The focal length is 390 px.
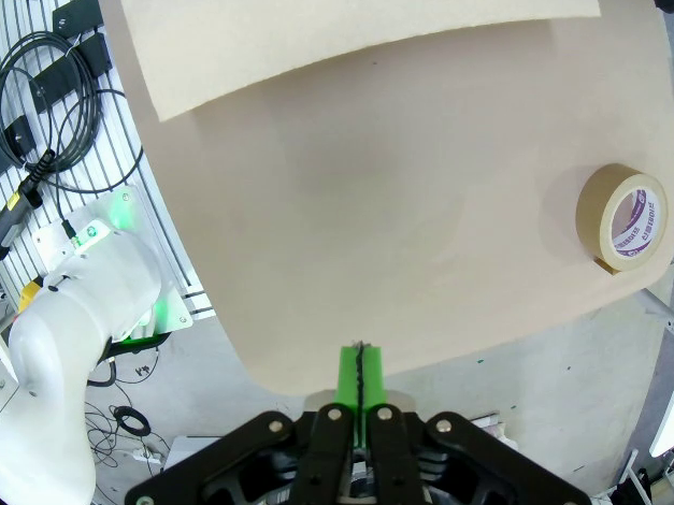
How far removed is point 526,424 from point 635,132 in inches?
73.66

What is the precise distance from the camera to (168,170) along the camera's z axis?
13.70 inches

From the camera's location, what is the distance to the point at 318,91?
0.32m

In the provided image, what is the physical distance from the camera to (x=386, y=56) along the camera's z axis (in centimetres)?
31.2

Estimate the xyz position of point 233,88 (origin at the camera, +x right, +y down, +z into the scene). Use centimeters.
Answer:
(-6.6, -10.5, 22.5)

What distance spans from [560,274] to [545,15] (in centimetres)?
29.7

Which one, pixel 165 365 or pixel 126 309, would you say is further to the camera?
pixel 165 365

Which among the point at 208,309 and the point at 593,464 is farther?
the point at 593,464

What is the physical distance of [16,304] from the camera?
1.901 ft

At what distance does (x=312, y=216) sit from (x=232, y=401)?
1.50 meters

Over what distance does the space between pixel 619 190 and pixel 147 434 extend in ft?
7.11

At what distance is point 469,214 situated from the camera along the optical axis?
0.37 metres

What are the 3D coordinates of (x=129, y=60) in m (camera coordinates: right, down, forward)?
(-0.201, -0.188, 0.303)

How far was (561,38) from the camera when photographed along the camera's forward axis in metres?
0.30

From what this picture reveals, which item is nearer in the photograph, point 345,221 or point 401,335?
point 345,221

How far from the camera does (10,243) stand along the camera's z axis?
49.7 cm

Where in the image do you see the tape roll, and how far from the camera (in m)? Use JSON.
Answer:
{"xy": [624, 218], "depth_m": 0.356}

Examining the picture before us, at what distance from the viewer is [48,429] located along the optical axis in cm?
26.0
